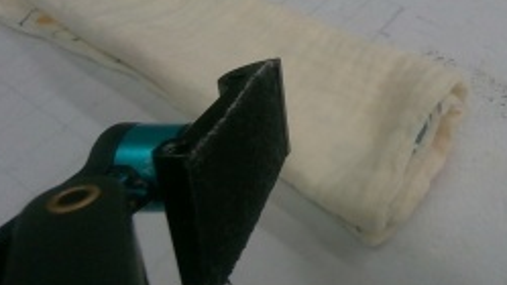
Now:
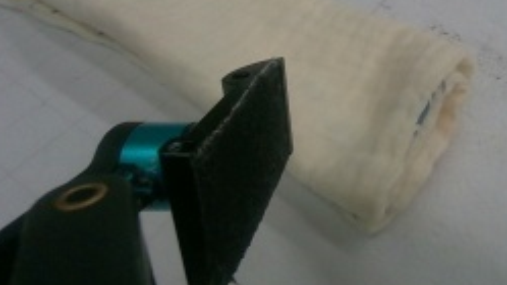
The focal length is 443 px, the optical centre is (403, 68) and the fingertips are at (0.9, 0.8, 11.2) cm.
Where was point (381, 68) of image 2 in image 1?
[383, 92]
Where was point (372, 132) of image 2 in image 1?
[374, 151]
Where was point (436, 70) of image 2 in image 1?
[433, 92]
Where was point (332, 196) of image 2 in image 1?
[337, 210]
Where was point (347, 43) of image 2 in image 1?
[350, 69]
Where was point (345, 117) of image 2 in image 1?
[349, 137]
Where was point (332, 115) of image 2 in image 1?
[338, 135]
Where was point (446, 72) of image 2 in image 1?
[443, 94]
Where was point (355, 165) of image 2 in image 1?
[358, 181]
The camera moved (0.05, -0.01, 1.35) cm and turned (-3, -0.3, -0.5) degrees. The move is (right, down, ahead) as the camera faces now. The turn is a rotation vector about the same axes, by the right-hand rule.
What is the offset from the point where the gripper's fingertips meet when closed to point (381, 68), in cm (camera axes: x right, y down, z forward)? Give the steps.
Match in image 1: (383, 92)
Lens distortion: small
Corrected for the turn = (383, 92) rotated by (3, 0.3, 0.5) degrees = (385, 69)
Parallax in x = 385 - 381 = 4 px, too small to triangulate
Depth by eye: about 16.4 cm
Right of the camera = (x - centre x) * depth / focal length = (381 - 403) * 16.4 / 443 = -0.8 cm
Down from the camera = (y - centre y) * depth / focal length = (68 - 68) * 16.4 / 443 = 0.0 cm
Offset = (right, down, depth) - fingertips = (-0.8, 0.0, 16.4) - (0.9, 0.8, 11.2) = (-1.7, -0.8, 5.2) cm
Would closing now pinch that exact spot? no
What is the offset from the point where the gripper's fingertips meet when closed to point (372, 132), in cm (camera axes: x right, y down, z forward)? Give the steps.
Match in image 1: (374, 151)
Lens distortion: small
Corrected for the turn = (374, 151) rotated by (3, 0.3, 0.5) degrees = (376, 127)
Parallax in y = 127 - 132 = -5 px, too small to triangulate
Depth by eye: about 14.4 cm
Right of the camera = (x - centre x) * depth / focal length = (372 - 403) * 14.4 / 443 = -1.0 cm
Down from the camera = (y - centre y) * depth / focal length = (132 - 68) * 14.4 / 443 = 2.1 cm
Offset = (right, down, depth) - fingertips = (-1.0, 2.1, 14.4) - (0.9, 0.8, 11.2) = (-1.9, 1.3, 3.2) cm
Would closing now pinch that exact spot? no
